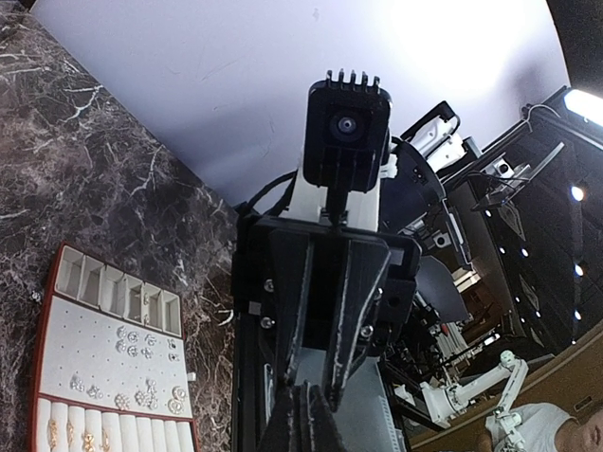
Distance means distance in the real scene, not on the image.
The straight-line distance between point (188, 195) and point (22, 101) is 33 cm.
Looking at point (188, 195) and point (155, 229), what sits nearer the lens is point (155, 229).
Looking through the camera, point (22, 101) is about 30 cm away.
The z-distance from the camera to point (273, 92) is 63 cm.
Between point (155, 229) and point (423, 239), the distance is 73 cm.
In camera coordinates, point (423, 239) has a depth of 90 cm.
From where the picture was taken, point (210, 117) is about 64 cm away.
